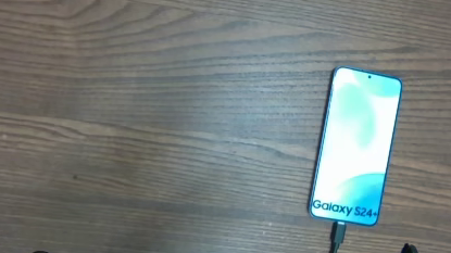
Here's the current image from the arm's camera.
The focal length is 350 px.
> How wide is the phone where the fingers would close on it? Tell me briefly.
75 millimeters
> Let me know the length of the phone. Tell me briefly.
About 156 millimeters.
